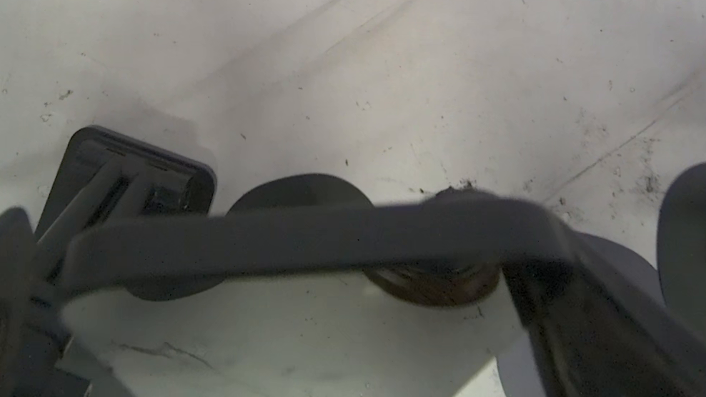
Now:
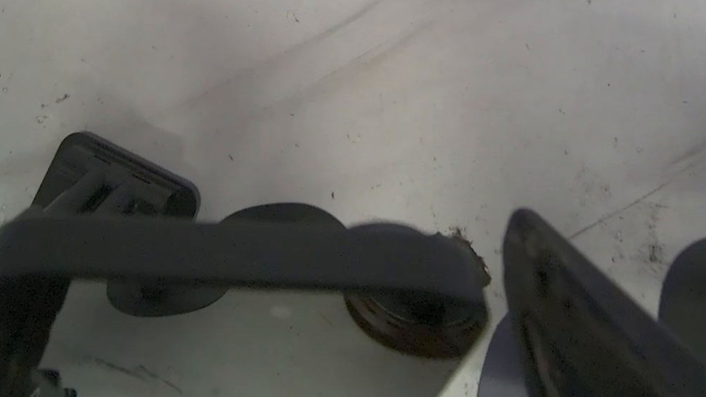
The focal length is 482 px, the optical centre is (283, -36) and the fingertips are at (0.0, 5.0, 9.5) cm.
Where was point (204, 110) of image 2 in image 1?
[212, 92]
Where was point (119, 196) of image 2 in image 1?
[139, 186]
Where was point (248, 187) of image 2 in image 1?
[263, 163]
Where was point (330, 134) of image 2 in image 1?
[339, 103]
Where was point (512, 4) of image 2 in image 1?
out of view
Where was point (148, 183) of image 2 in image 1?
[165, 170]
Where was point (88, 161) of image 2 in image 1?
[102, 154]
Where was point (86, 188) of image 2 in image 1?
[105, 181]
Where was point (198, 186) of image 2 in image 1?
[213, 167]
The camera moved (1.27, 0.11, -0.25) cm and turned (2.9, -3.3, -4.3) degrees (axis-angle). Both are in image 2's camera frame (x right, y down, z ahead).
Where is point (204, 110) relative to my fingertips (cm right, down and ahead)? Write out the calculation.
In image 1: (212, 92)
Lens distortion: small
Without the rotation = (212, 92) rotated by (-2.9, 3.3, 4.3) degrees = (229, 113)
Shift in x = 229 − 204 = 25 px
Pixels from centre = 229 − 283 = -54 px
Depth = (focal length × move right − pixels from centre × move ahead) ÷ shift = (482 × 1.27 − (-54) × (-0.25)) ÷ 25 = (612.14 − 13.5) ÷ 25 = 598.64 ÷ 25 = 23.9 cm
Right of the camera ≈ -3.9 cm
Down from the camera ≈ 6.8 cm
From the fingertips = (right, down, depth) − fingertips = (-3.9, 6.8, 23.9) − (0.0, 5.0, 9.5) = (-3.9, 1.8, 14.4) cm
Is that point where the fingertips would close? no
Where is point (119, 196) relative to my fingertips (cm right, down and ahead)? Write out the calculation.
In image 1: (139, 186)
Lens distortion: small
Without the rotation = (139, 186) rotated by (-2.9, 3.3, 4.3) degrees = (148, 202)
Shift in x = 148 − 119 = 29 px
Pixels from centre = 148 − 283 = -135 px
Depth = (focal length × move right − pixels from centre × move ahead) ÷ shift = (482 × 1.27 − (-135) × (-0.25)) ÷ 29 = (612.14 − 33.75) ÷ 29 = 578.39 ÷ 29 = 19.9 cm
Right of the camera ≈ -6.8 cm
Down from the camera ≈ 9.0 cm
From the fingertips = (right, down, depth) − fingertips = (-6.8, 9.0, 19.9) − (0.0, 5.0, 9.5) = (-6.8, 4.0, 10.4) cm
Is that point where the fingertips would close? no
